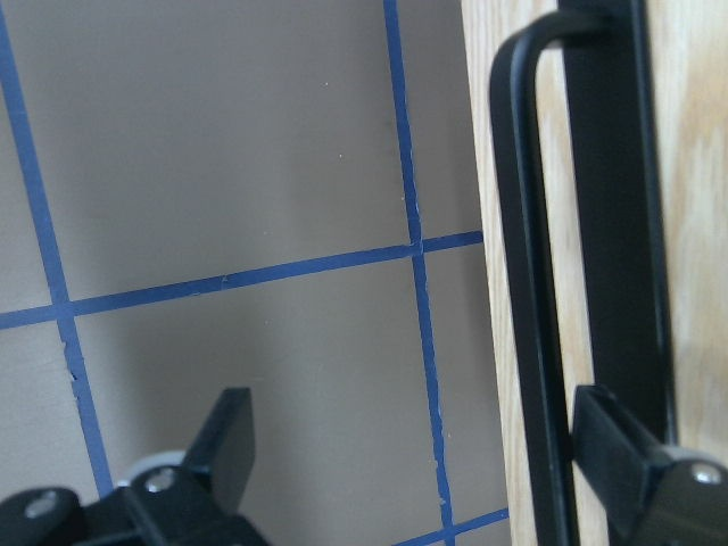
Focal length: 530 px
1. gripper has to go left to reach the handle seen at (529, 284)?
No
